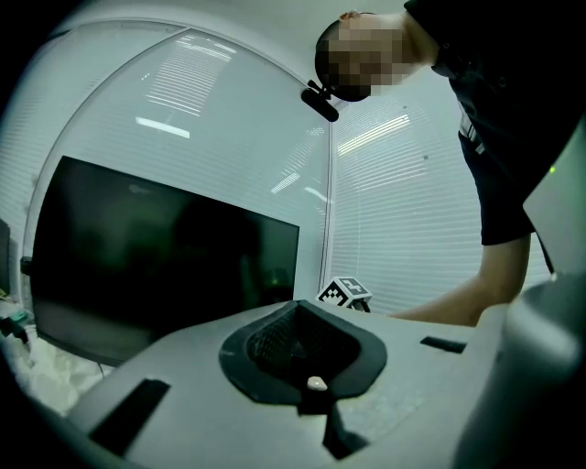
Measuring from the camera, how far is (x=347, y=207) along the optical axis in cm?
67.7

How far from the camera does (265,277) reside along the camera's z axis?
0.324m

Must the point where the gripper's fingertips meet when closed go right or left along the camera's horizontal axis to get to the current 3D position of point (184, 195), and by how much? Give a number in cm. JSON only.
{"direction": "left", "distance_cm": 22.7}

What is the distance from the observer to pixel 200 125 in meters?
0.381

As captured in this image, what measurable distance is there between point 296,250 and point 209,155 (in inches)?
17.68

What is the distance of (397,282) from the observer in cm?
42.9

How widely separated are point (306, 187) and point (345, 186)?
0.225 meters

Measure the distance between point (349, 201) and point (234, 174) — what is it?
1.797 feet

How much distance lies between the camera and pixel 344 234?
2.173ft

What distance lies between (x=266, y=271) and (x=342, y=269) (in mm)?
436

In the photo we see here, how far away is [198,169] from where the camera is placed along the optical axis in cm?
38.8

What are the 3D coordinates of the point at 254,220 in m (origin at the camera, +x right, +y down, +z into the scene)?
(-0.094, -0.030, 0.323)

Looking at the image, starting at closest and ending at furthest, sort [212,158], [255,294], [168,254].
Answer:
[168,254] < [255,294] < [212,158]

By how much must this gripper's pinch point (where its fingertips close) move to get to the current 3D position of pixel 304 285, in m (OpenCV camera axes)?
(0.044, 0.194, 0.514)

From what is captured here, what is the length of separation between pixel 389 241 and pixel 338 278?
0.364 metres

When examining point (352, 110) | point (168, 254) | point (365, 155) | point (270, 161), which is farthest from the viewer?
point (352, 110)

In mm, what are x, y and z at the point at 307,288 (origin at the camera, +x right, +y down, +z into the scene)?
(66, 265, 632)

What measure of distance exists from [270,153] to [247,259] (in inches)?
19.23

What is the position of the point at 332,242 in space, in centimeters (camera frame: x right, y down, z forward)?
(20.7, 5.0, 71.0)

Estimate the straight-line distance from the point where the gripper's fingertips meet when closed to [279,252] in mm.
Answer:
249

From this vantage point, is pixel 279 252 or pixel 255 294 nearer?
pixel 255 294

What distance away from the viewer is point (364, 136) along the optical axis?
2.111 feet

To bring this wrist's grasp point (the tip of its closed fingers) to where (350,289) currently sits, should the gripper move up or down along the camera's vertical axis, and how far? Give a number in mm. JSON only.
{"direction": "down", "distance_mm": 57}

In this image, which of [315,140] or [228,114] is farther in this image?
[315,140]

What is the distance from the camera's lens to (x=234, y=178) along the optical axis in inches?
18.34

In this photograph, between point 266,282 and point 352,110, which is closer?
point 266,282

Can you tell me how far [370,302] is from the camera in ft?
1.616
